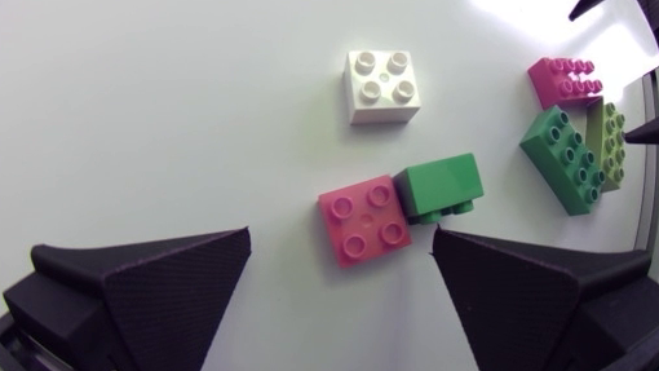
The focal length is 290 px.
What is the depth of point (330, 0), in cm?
16.2
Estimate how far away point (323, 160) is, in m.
0.139
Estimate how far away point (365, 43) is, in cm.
15.6
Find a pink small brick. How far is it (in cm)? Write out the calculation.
Pixel: (362, 215)
Endpoints: (329, 232), (401, 208)
Size in the image = sqrt((401 - 329)^2 + (232 - 208)^2) = 76 px
True size ≈ 3.1 cm
Distance from the camera = focal length * true size / size in the image = 290 * 3.1 / 76 = 11.8 cm
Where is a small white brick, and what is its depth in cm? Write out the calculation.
Pixel: (380, 79)
Endpoints: (346, 88), (415, 84)
Size in the image = sqrt((415 - 346)^2 + (88 - 84)^2) = 69 px
True size ≈ 3.2 cm
Distance from the camera = focal length * true size / size in the image = 290 * 3.2 / 69 = 13.4 cm
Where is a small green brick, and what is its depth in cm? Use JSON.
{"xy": [561, 155], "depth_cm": 13.1}
